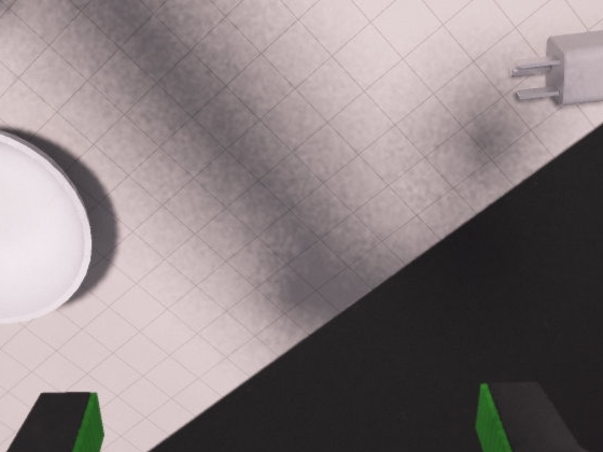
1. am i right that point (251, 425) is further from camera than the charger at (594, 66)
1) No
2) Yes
2)
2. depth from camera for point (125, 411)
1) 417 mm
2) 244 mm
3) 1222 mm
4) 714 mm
1)
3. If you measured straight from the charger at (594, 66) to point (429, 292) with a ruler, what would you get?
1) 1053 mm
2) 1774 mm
1)
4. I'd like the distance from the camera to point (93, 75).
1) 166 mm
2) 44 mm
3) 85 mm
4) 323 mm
4)
